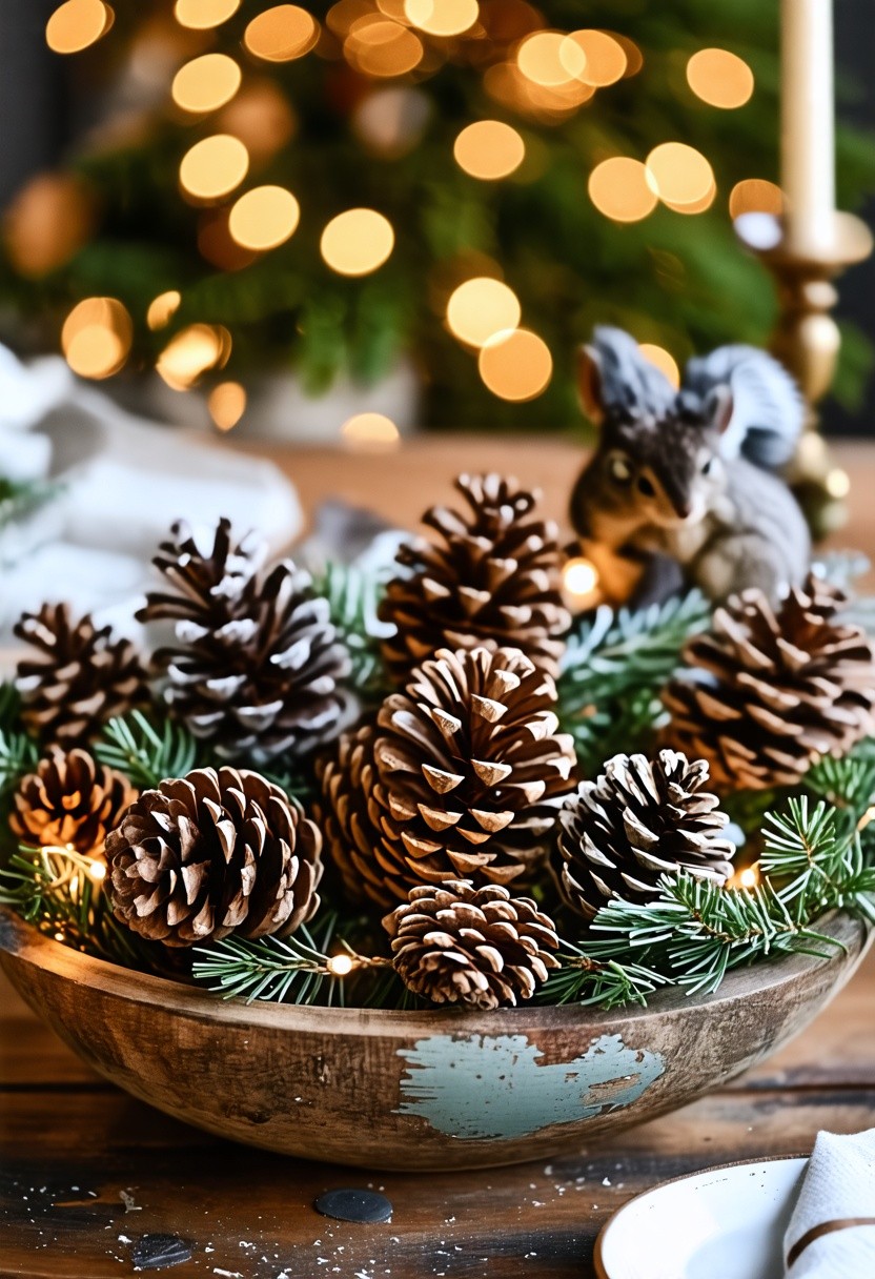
Give the depth of the gray squirrel figurine near (689, 473) relative to the camera. Report lengths in inches. The camera is 30.7 inches from the gray squirrel figurine near (689, 473).
Give the depth of the large brown pinecone near (450, 779) relative to the camera. Report lengths in inches. The camera is 25.9 inches from the large brown pinecone near (450, 779).
Give the depth of the pinecone near (248, 650) relative to the camera. Report lengths in inches. The camera is 29.0 inches from the pinecone near (248, 650).
Give the depth of point (242, 611) relative to the camera. Report lengths in inches. The camera is 29.0 inches from point (242, 611).
Give the depth of point (691, 838) relative to the camera. Report lengths in inches. The camera is 25.7 inches from point (691, 838).
Give the depth of the pine sprig near (623, 673) relative to the camera. Report lengths in inches. The camera is 31.5 inches from the pine sprig near (623, 673).
